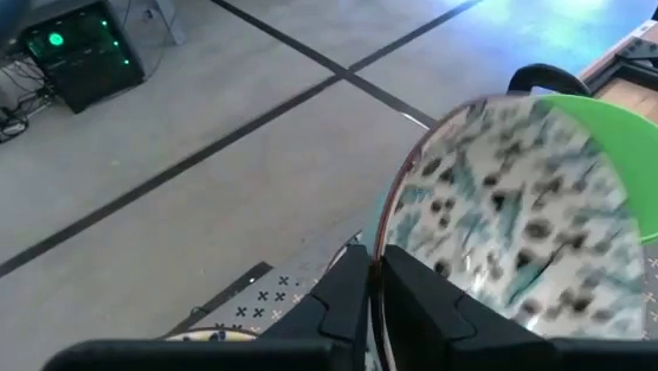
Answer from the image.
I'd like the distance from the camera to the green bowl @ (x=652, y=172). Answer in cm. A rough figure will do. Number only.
23
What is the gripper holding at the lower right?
a patterned plate
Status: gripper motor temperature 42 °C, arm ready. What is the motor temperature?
The gripper motor temperature is 42 °C.
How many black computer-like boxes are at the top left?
There is one.
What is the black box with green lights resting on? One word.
Floor
